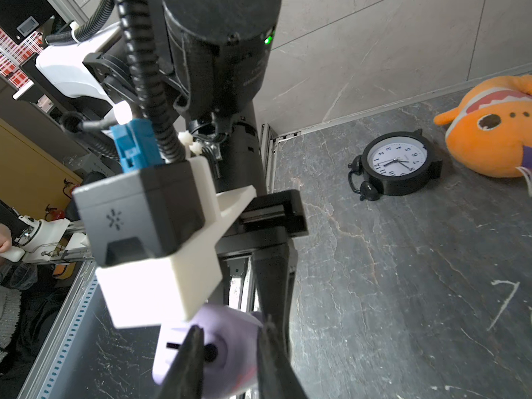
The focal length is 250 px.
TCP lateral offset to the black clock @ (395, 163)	Right: 10.8 inches.
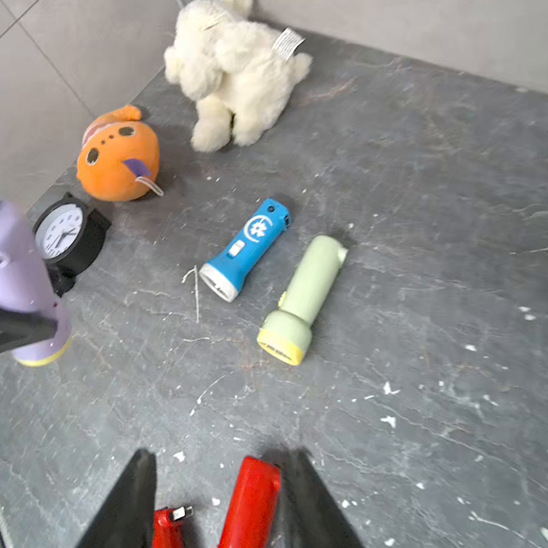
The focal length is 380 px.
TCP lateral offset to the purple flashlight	Left: 4.4 inches.
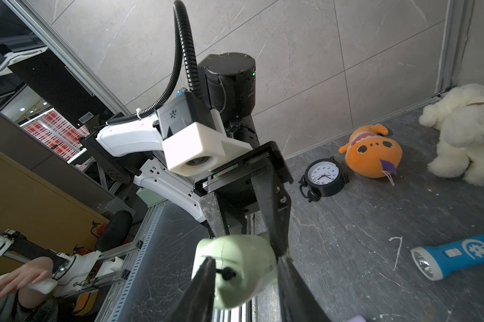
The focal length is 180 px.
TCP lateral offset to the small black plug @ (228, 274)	Left: 0.4 inches.
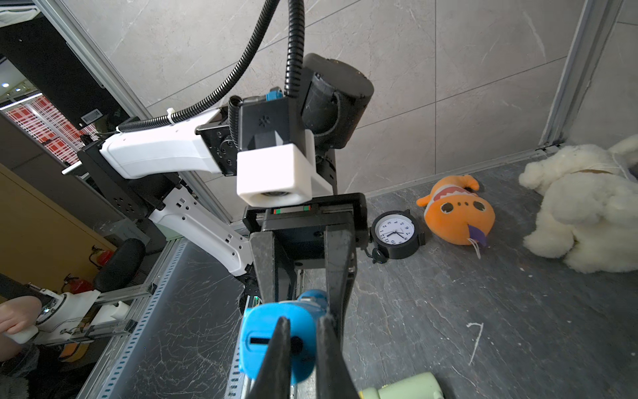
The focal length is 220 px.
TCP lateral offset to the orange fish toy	Right: 11.1 inches.
